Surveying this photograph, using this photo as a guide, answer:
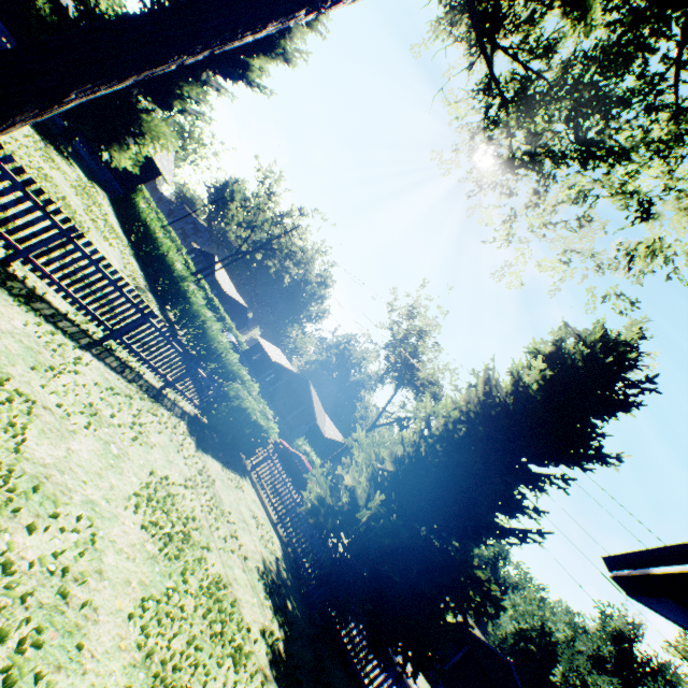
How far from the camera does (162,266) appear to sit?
855 inches

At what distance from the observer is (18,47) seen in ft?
12.7

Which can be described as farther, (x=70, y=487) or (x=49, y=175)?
(x=49, y=175)

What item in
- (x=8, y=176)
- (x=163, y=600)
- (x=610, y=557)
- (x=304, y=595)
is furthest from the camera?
(x=304, y=595)

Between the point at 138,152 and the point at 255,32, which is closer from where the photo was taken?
the point at 255,32

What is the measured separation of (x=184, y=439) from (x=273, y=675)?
5672 millimetres

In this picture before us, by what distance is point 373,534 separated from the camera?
10.0m

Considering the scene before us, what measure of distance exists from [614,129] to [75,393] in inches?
549

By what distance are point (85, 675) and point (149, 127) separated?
2615 centimetres

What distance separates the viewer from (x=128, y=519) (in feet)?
17.1

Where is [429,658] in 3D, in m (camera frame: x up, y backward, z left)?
(-8.91, -9.75, -2.42)

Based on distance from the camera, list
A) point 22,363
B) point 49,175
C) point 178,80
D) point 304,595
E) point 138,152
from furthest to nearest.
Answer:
1. point 138,152
2. point 178,80
3. point 49,175
4. point 304,595
5. point 22,363

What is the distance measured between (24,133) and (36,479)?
16836mm

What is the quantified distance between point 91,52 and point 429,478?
12012 mm

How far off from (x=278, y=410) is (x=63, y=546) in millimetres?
45753

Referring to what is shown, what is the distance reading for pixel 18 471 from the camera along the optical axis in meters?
3.91

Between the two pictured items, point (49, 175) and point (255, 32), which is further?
point (49, 175)

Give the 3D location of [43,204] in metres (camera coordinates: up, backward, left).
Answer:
(2.52, -6.22, 5.43)

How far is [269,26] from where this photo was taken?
504 centimetres

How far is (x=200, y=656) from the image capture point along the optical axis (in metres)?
4.81

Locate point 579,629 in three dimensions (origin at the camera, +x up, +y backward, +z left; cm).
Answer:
(-3827, -4612, -3164)

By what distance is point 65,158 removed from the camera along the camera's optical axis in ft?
62.9

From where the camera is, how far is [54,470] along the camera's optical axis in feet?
14.5
